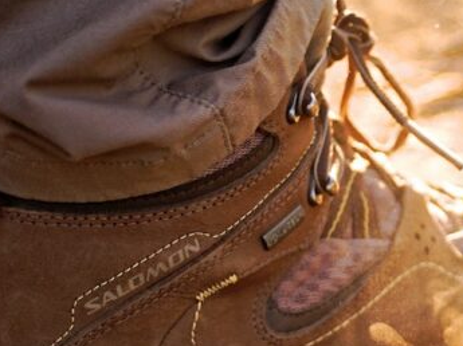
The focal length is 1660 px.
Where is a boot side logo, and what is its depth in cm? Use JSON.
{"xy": [141, 275], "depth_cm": 61.3}
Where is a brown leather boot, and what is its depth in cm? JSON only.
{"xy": [211, 305], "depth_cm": 63.4}
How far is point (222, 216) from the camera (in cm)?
61.9
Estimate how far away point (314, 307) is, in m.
0.657
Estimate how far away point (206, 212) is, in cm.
61.5
